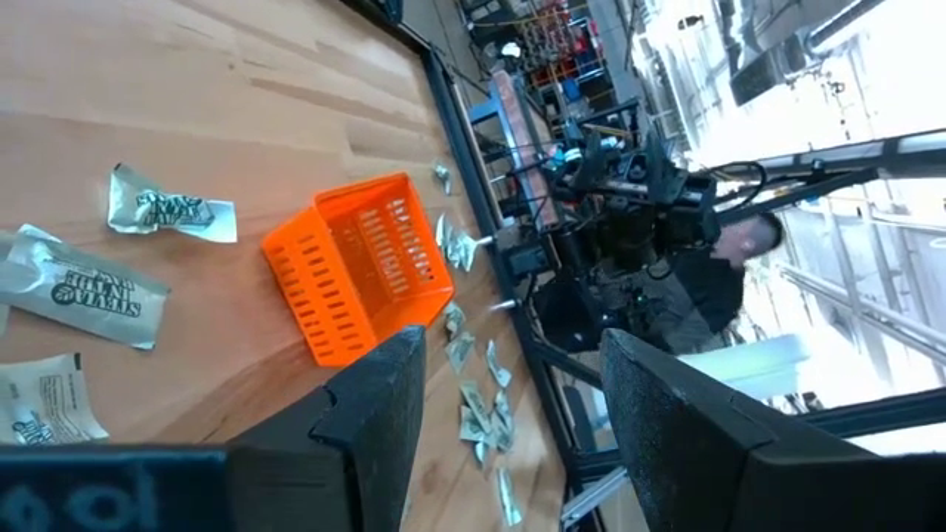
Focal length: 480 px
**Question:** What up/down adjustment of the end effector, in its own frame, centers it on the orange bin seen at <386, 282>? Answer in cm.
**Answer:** Down 9.7 cm

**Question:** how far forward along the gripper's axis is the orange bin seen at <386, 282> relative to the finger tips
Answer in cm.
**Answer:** 29.4 cm

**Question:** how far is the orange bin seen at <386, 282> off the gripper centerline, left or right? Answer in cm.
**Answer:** Left 9.0 cm

